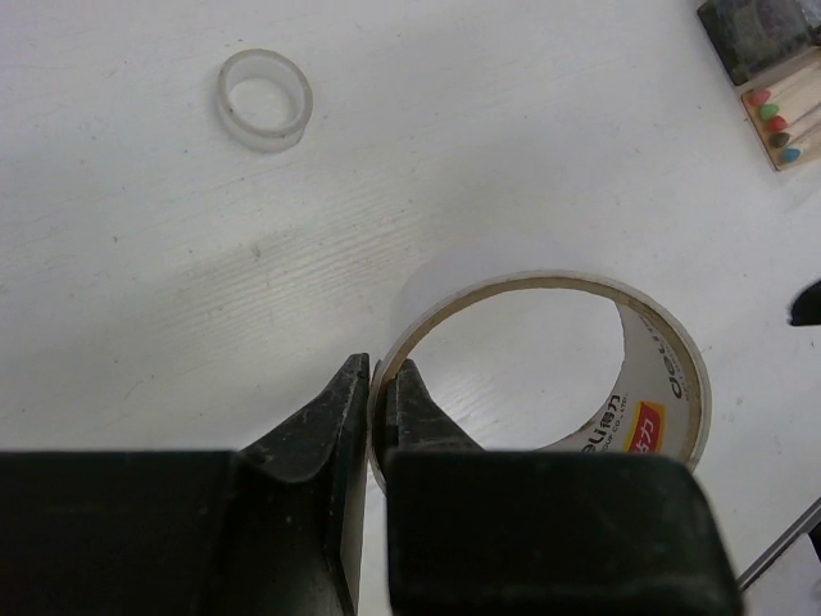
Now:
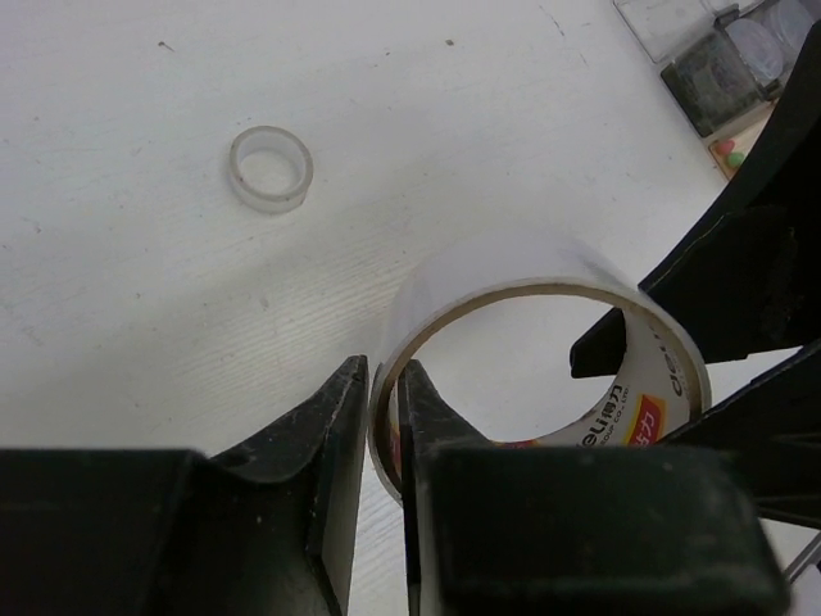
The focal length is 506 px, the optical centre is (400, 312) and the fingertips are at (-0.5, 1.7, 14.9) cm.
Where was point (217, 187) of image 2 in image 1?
[203, 119]
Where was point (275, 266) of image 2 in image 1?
[268, 211]
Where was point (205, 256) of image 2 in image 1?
[191, 197]
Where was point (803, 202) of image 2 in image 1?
out of view
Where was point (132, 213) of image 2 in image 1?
[107, 145]
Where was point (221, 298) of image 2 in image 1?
[208, 245]
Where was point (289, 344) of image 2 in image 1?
[283, 298]
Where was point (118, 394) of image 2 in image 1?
[95, 348]
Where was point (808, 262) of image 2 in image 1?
out of view
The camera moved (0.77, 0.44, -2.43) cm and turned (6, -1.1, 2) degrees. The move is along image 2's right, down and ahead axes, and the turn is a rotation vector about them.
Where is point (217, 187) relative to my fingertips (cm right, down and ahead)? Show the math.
Same point in image 1: (203, 119)
Lens distortion: small
With the camera's turn undone = (203, 119) rotated by (-6, 1.1, -2) degrees = (215, 185)
Shift in x = 215 − 217 = -2 px, too small to triangulate
Depth by eye ≈ 30.9 cm
Right of the camera = (x − centre x) × depth / focal length = (217 − 400) × 30.9 / 506 = -11.2 cm
Down from the camera = (y − centre y) × depth / focal length = (187 − 312) × 30.9 / 506 = -7.6 cm
From the fingertips = (right, down, depth) − fingertips = (-11.2, -7.6, 30.9) − (-0.5, 1.7, 14.9) = (-10.7, -9.3, 16.0) cm
If I closed now, would that point be between the fingertips? no
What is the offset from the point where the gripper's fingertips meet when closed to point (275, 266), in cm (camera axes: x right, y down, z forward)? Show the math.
Same point in image 1: (268, 211)
Lens distortion: small
With the camera's turn undone = (268, 211) rotated by (-6, 1.1, -2) degrees = (278, 270)
Shift in y = 270 − 266 = 4 px, too small to triangulate
Depth by eye ≈ 31.0 cm
Right of the camera = (x − centre x) × depth / focal length = (275 − 400) × 31.0 / 506 = -7.7 cm
Down from the camera = (y − centre y) × depth / focal length = (266 − 312) × 31.0 / 506 = -2.8 cm
From the fingertips = (right, down, depth) − fingertips = (-7.7, -2.8, 31.0) − (-0.5, 1.7, 14.9) = (-7.2, -4.5, 16.1) cm
If I closed now, would that point be between the fingertips? no
